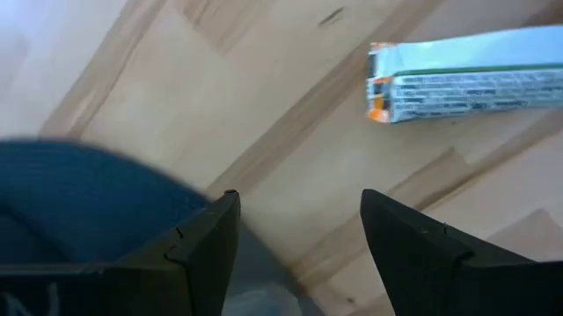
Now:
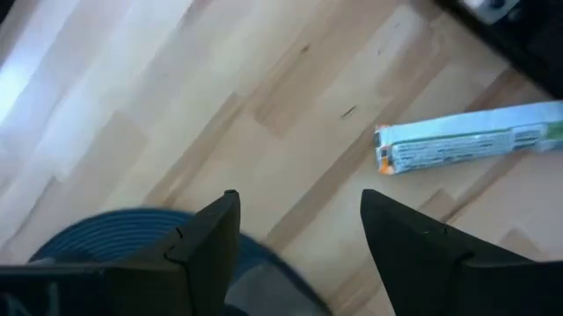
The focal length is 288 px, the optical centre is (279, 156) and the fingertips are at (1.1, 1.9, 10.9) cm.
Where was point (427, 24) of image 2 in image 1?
out of view
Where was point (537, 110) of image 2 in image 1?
out of view
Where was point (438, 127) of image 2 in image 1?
[474, 52]
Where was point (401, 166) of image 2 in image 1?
[402, 112]
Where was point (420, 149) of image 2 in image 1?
[438, 87]
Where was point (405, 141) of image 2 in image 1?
[415, 72]
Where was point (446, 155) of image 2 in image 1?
[478, 101]
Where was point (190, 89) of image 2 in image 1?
out of view
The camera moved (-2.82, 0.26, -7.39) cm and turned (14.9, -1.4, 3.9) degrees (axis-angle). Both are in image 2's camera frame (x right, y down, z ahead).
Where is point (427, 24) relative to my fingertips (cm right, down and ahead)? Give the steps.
In image 1: out of view, so can't triangulate
Estimated depth ≈ 20.7 cm
Right of the camera ≈ 10.8 cm
Down from the camera ≈ -9.6 cm
Offset = (right, down, depth) - fingertips = (10.8, -9.6, 20.7) - (1.1, 1.9, 10.9) = (9.7, -11.5, 9.8) cm
Would the fingertips close on that exact spot? no
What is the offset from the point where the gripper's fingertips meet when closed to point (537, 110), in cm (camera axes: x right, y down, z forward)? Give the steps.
In image 1: out of view, so can't triangulate
Estimated depth ≈ 17.6 cm
Right of the camera ≈ 16.0 cm
Down from the camera ≈ -2.9 cm
Offset = (right, down, depth) - fingertips = (16.0, -2.9, 17.6) - (1.1, 1.9, 10.9) = (14.9, -4.8, 6.7) cm
Would the fingertips close on that exact spot? no
